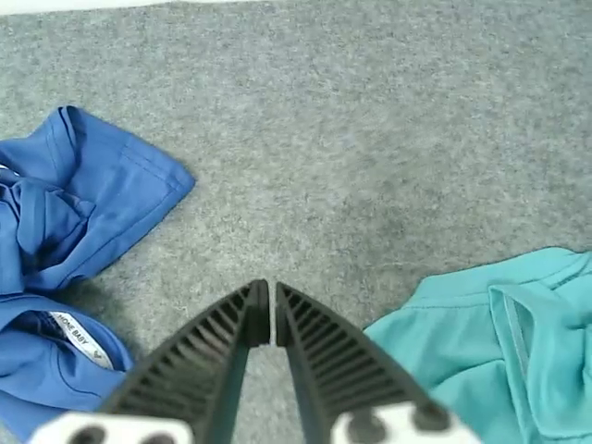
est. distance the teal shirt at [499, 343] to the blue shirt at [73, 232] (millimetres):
294
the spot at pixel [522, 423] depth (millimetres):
247
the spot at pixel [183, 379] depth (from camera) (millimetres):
88
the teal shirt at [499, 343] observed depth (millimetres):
268
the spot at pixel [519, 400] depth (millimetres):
251
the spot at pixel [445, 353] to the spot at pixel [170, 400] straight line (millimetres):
226
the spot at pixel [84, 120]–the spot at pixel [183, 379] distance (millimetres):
302
